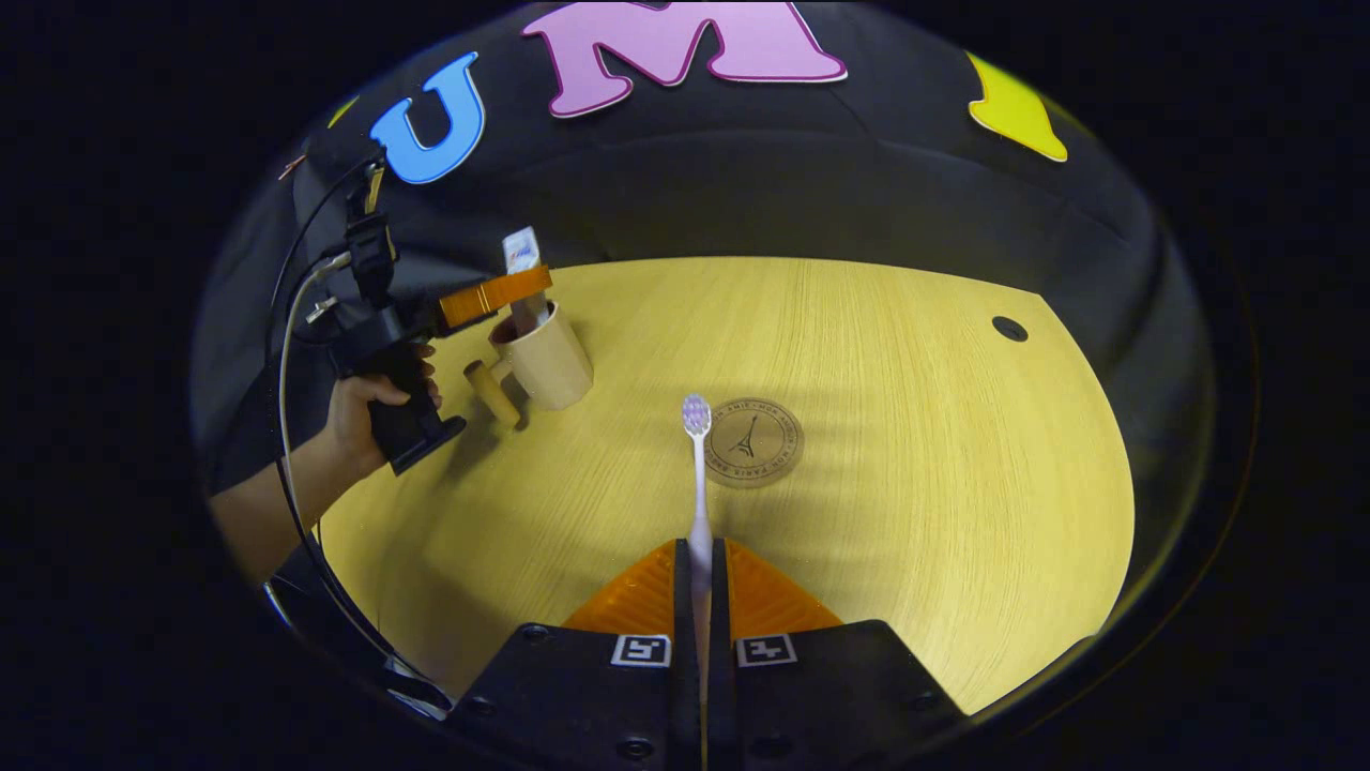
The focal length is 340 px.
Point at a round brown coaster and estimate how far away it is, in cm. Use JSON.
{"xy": [755, 441], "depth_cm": 26.7}
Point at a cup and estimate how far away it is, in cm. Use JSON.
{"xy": [557, 364], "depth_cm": 31.0}
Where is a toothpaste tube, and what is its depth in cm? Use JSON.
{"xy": [521, 251], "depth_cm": 27.2}
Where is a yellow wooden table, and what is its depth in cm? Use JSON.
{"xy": [910, 482], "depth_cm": 20.9}
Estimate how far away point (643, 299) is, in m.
0.466
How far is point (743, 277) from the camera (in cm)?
46.3
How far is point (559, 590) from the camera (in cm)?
20.4
